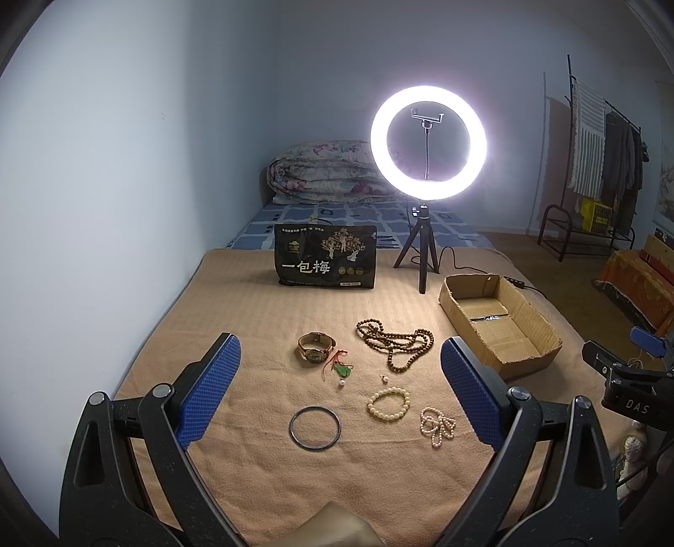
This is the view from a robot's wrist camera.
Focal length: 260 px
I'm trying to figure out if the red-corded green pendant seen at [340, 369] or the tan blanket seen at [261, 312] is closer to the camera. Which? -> red-corded green pendant
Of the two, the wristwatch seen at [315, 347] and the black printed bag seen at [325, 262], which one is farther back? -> black printed bag
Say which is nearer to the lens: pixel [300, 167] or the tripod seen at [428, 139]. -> tripod seen at [428, 139]
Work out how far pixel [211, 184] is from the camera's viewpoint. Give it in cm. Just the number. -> 73.3
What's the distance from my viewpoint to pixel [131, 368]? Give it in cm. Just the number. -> 34.3
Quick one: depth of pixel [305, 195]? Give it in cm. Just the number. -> 131.0
